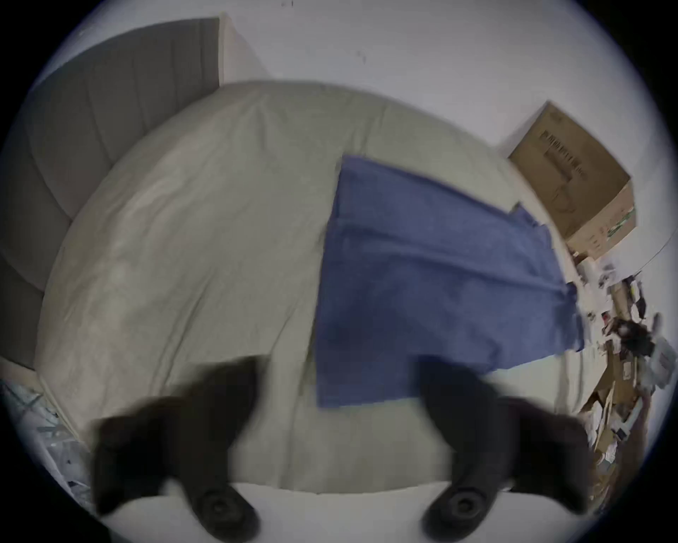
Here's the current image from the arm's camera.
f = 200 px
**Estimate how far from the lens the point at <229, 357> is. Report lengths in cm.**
Around 14.0 centimeters.

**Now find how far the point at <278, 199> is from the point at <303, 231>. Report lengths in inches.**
Around 2.2 inches.

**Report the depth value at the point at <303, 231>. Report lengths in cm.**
Around 20.8 centimeters.

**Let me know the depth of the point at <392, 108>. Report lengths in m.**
Around 0.505 meters.

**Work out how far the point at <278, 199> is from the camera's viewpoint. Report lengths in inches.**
Around 8.8 inches.

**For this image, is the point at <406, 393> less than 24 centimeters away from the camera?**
Yes.

